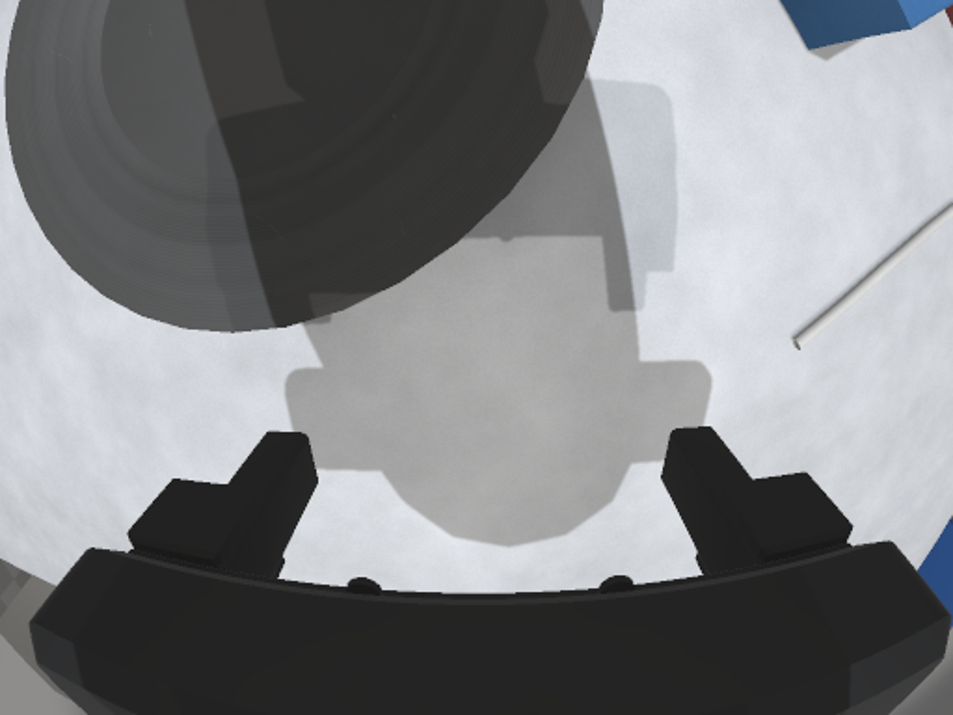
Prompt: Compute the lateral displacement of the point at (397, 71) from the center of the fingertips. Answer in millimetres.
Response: left 26

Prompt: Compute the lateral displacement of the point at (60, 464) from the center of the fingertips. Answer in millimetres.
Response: left 230

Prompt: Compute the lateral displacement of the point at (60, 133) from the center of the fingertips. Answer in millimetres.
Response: left 153

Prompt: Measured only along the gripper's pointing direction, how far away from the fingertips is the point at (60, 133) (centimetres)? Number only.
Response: 3

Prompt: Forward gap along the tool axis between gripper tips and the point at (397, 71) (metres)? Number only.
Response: 0.04

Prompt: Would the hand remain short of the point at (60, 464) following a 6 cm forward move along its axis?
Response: no

